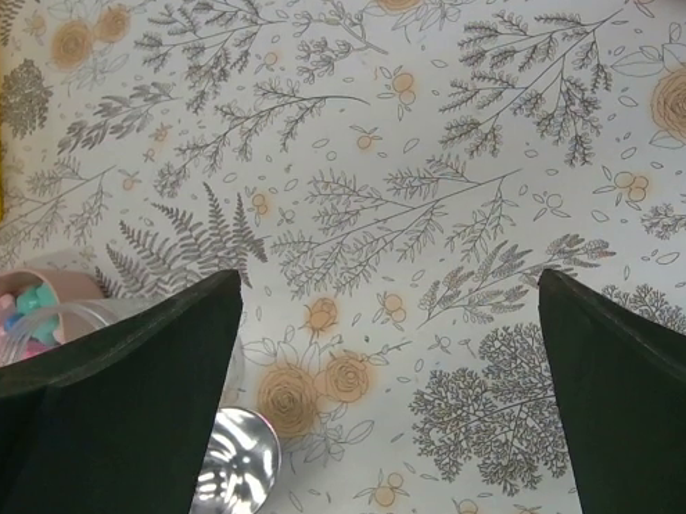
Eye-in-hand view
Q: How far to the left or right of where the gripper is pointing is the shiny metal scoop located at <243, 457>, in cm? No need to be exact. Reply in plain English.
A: The lateral offset of the shiny metal scoop located at <243, 457> from the gripper fingertips is 9cm to the left.
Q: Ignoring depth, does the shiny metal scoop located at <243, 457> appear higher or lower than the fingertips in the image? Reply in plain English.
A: In the image, the shiny metal scoop located at <243, 457> appears lower than the fingertips.
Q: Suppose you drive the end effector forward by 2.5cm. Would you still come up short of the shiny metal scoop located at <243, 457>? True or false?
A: false
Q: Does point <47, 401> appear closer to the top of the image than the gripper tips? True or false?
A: False.
